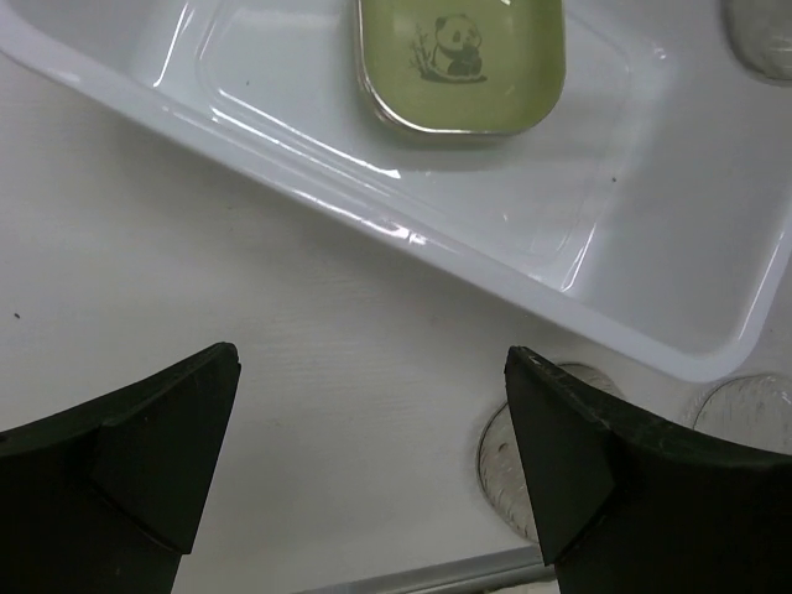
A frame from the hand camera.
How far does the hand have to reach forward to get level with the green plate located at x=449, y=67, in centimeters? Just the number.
28.1
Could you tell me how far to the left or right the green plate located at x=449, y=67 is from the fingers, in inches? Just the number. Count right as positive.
2.0
